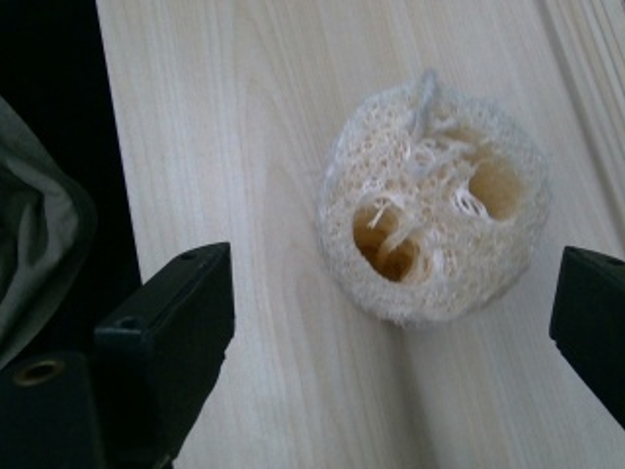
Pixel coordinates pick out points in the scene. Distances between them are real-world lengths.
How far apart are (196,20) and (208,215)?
9.8cm

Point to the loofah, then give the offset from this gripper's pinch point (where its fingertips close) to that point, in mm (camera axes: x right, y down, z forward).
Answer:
(434, 233), offset (12, -7, -5)

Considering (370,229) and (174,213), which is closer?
(370,229)

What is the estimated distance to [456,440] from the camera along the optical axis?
0.547 feet

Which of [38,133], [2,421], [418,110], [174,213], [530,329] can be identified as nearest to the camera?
[2,421]

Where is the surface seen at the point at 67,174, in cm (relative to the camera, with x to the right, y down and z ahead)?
(-18.0, -4.4, 32.9)

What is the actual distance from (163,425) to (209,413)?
12.3 cm

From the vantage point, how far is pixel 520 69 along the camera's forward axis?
0.185 metres

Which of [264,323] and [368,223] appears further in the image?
[264,323]

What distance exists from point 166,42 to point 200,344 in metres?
0.179

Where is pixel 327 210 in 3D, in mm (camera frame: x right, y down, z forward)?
(4, -6, 107)

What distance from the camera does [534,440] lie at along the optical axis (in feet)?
0.532

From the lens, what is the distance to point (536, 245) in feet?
0.347

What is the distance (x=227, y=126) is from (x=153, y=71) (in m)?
0.047

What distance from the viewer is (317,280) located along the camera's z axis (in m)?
0.184

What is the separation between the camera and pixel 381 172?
4.12 inches

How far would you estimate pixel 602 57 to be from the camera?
7.11 inches

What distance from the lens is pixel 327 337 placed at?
180mm
